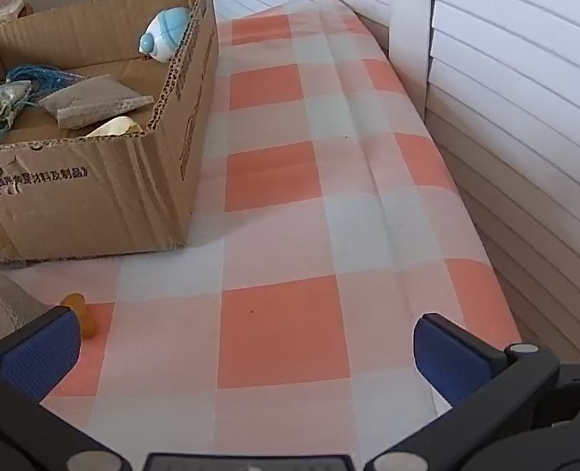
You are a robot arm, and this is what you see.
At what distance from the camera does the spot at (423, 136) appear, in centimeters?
The camera is 33.1 centimeters from the spot at (423, 136).
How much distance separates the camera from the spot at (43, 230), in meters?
It's about 0.253 meters away.
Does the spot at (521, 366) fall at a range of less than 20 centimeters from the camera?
yes
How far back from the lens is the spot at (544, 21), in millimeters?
271 millimeters or so.
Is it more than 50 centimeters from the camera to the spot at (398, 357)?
no
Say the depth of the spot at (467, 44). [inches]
Depth: 13.6 inches.
